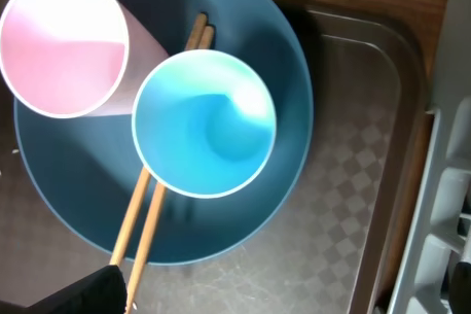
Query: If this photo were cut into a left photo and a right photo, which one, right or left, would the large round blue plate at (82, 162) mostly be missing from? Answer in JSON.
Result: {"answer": "right"}
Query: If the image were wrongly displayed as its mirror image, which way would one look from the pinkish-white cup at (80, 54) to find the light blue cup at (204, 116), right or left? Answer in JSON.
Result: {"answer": "left"}
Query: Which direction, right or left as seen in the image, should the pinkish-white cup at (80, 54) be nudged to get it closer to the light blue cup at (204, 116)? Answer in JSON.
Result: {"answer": "right"}
